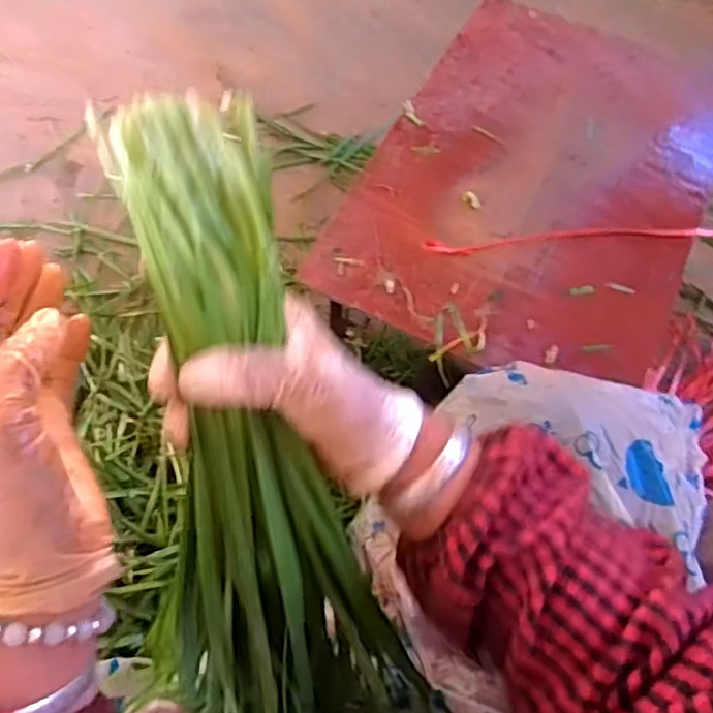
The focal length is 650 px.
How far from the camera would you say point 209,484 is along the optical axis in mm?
324

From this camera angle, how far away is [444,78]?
0.739m

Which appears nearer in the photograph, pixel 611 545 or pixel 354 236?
pixel 611 545

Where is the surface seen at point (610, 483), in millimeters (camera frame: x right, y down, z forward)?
(157, 78, 431)

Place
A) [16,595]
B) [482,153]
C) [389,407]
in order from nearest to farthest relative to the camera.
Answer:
[16,595] → [389,407] → [482,153]

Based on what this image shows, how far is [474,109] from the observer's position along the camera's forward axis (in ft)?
2.374

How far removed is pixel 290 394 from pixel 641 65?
0.711 metres

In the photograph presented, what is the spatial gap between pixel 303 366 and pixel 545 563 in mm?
146

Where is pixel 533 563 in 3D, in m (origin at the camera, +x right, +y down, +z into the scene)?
(0.082, 0.097, 0.325)

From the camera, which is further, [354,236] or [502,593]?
[354,236]

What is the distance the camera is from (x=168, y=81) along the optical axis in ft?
3.647

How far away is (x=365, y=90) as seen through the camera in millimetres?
1119

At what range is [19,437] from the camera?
0.248 metres

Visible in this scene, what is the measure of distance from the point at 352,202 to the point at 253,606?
1.446ft

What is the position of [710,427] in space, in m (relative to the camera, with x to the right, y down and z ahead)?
(0.492, 0.095, 0.969)

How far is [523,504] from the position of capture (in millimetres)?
339

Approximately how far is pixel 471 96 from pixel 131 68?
27.79 inches

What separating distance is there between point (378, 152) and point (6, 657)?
58.5 cm

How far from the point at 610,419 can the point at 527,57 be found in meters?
0.490

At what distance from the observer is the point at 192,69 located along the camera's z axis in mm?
1129

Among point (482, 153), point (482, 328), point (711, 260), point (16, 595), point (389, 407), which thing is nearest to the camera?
point (16, 595)

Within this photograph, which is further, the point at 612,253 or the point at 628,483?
the point at 612,253

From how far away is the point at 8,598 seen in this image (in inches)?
9.68
